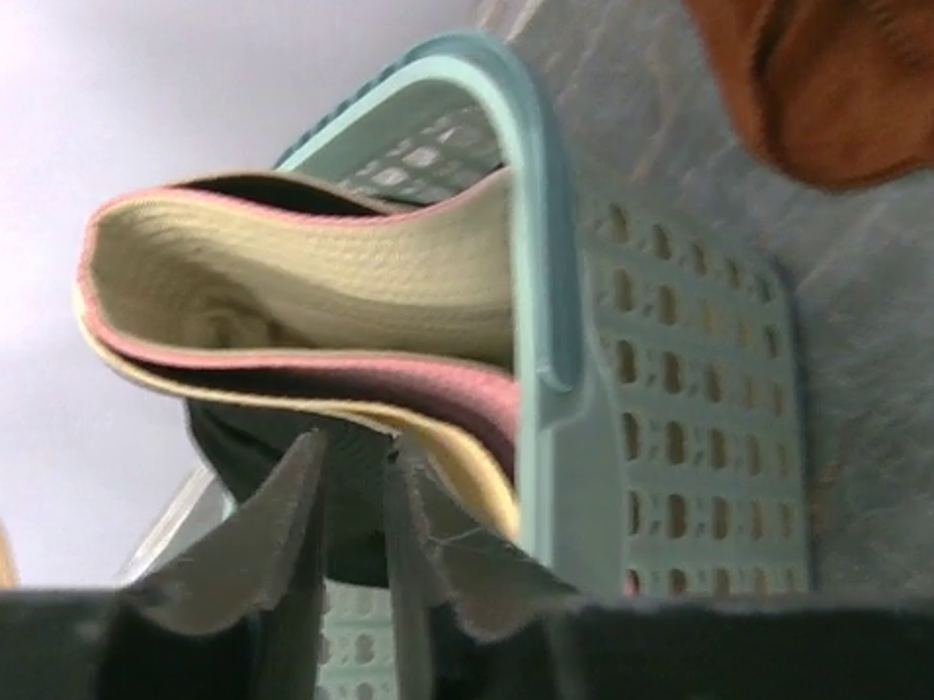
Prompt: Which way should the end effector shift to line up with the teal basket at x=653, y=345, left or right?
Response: right

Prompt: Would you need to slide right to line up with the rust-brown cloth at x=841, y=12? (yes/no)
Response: yes

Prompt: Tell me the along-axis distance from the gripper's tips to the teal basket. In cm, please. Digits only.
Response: 7.3

